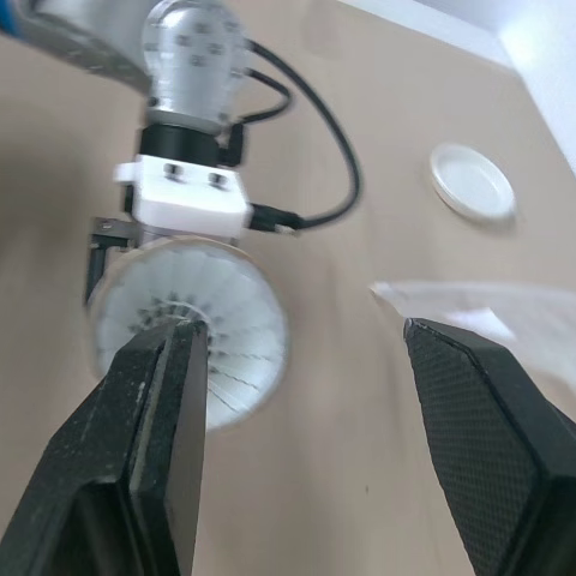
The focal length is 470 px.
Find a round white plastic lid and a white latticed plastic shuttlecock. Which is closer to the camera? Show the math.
Round white plastic lid: pixel (468, 180), depth ≈ 51.7 cm
White latticed plastic shuttlecock: pixel (196, 279), depth ≈ 17.5 cm
Depths: 17.5 < 51.7
Answer: white latticed plastic shuttlecock
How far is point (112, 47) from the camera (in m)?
0.24
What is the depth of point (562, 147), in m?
0.64
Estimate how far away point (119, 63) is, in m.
0.24
